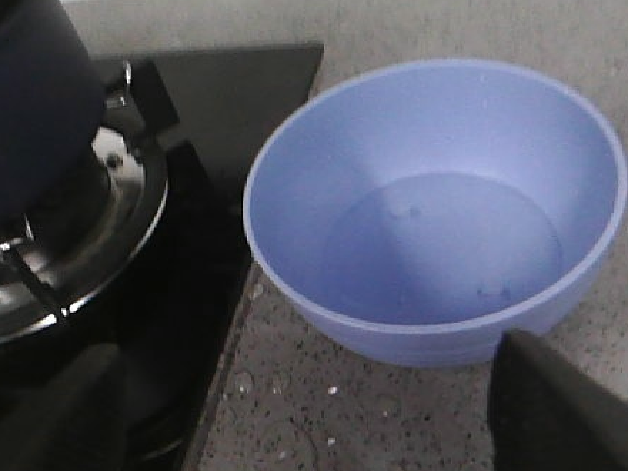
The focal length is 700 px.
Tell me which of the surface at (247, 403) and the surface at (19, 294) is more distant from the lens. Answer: the surface at (19, 294)
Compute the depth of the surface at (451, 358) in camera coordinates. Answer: about 0.247 m
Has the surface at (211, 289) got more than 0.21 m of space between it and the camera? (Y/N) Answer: Y
